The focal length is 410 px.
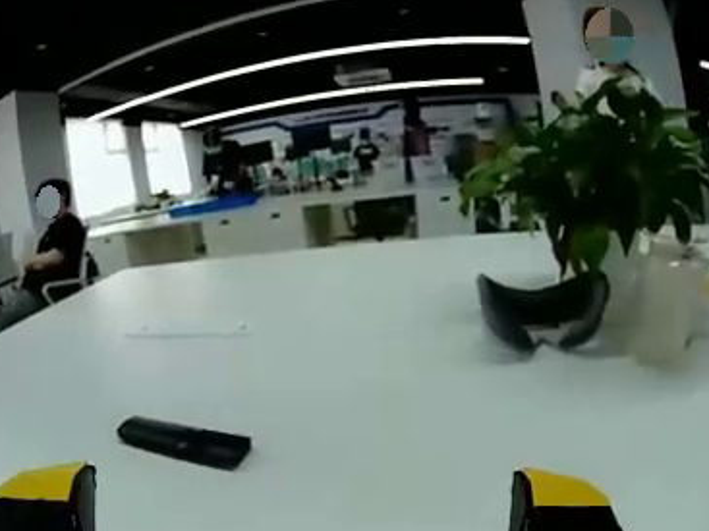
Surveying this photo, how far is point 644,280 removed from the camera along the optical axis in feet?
1.222

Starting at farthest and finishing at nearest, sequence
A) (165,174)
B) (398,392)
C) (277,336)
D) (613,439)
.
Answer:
(165,174), (277,336), (398,392), (613,439)

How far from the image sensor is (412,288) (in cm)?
74.6

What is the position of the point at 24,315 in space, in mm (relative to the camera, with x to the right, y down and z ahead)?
(-1659, 250, 1562)

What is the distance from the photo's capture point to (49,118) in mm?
2974

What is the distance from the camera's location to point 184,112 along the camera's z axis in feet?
16.184

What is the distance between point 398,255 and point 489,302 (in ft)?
1.764

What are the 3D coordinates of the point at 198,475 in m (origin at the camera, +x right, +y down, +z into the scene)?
(-0.132, 0.185, 0.303)

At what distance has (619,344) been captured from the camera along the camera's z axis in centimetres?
43.6

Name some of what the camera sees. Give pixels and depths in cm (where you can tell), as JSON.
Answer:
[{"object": "clear glass vessel", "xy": [657, 302]}, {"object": "potted green plant", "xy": [601, 174], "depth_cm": 41.0}]

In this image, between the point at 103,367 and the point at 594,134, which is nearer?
the point at 594,134

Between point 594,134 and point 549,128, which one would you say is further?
point 549,128

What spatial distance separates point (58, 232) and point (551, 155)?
242.4cm

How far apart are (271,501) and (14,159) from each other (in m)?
3.968

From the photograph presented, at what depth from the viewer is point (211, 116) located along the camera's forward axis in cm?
505.4

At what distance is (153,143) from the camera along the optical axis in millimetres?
4653

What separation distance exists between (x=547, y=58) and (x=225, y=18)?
106.67 inches

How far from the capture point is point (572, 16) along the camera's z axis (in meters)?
2.130
